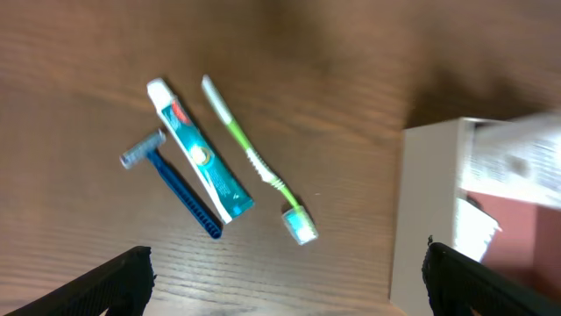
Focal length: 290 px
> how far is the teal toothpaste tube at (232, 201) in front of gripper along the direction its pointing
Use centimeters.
approx. 16.7 centimeters
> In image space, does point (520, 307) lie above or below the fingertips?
below
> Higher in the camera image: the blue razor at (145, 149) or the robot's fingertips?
the blue razor at (145, 149)
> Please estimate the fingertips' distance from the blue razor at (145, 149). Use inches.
approx. 9.0 inches
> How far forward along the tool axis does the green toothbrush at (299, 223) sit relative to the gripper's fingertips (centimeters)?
approx. 16.4 centimeters
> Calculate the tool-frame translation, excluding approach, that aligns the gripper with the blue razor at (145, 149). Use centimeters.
left: 13.3 centimeters, then down: 4.2 centimeters
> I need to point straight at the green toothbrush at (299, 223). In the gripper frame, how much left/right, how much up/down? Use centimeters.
right: 1.8 centimeters, then down: 11.7 centimeters
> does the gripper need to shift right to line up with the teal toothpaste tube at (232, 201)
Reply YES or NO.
NO
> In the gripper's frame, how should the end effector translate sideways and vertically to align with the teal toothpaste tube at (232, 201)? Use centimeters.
left: 4.9 centimeters, then down: 9.2 centimeters
